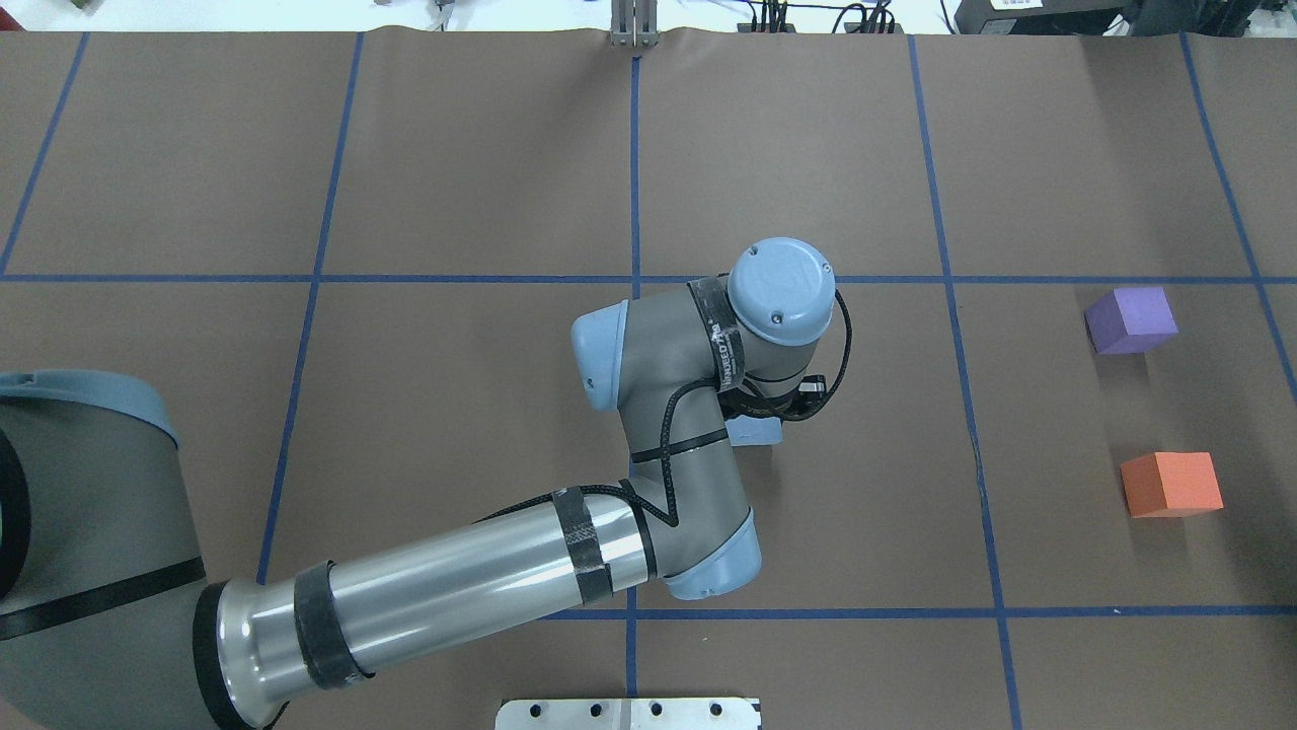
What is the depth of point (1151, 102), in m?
1.003
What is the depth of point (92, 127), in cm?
97.5
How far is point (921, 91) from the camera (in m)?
1.011
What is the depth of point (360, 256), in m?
0.902
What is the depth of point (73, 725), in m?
0.399
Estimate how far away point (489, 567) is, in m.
0.466
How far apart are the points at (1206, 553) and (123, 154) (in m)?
1.425
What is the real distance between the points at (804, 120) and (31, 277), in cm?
101.9
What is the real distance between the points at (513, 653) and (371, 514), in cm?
22.1
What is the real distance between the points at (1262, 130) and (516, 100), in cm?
104.5
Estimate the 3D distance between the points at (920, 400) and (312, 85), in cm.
92.2
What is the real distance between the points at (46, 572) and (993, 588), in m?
0.810
